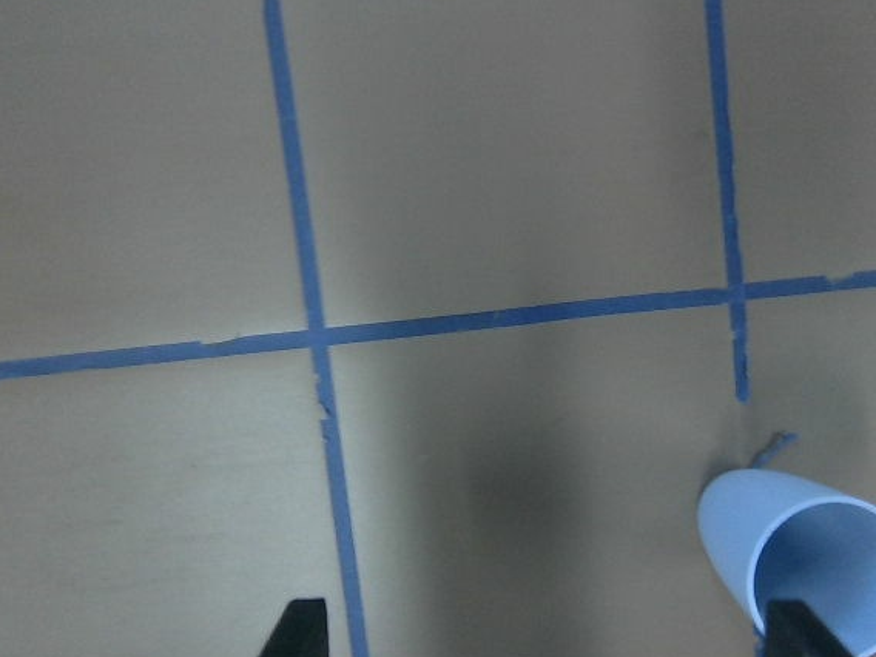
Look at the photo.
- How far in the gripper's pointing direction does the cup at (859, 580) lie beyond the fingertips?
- Estimated 9.3 inches.
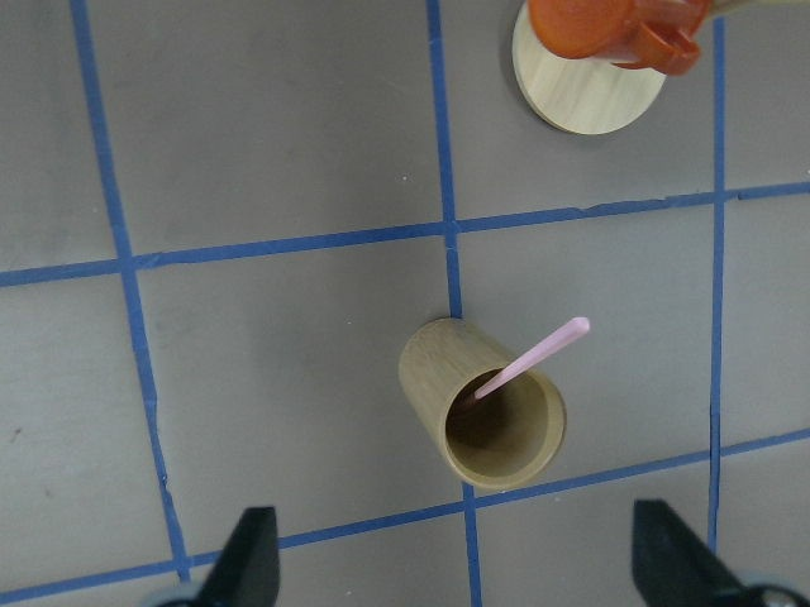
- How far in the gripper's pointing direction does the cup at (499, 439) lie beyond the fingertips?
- Estimated 9.8 inches.
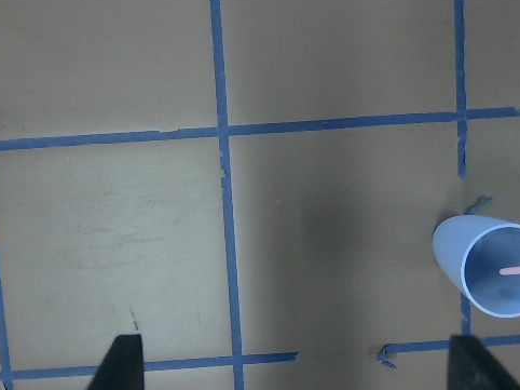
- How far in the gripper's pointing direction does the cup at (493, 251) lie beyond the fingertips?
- Estimated 12.9 inches.
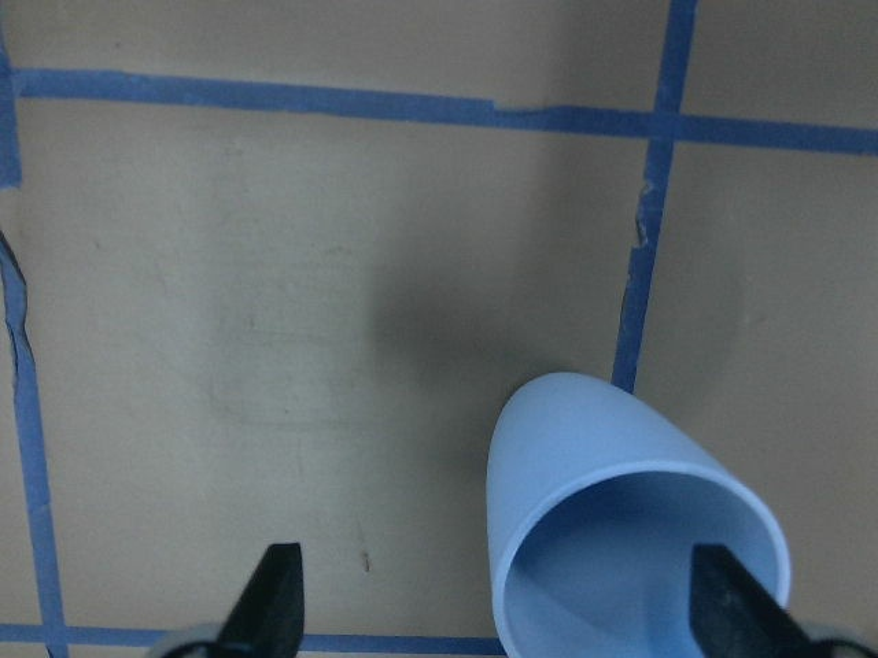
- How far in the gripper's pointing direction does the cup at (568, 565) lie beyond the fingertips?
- Estimated 2.6 inches.
